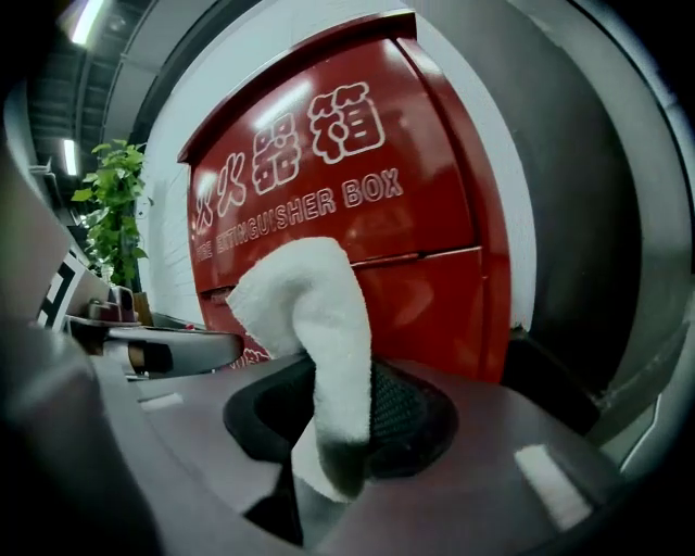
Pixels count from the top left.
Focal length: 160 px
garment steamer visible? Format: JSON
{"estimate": false}

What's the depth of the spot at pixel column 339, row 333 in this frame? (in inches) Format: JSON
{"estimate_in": 3.1}

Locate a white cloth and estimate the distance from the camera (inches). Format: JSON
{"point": [310, 316], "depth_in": 3.4}

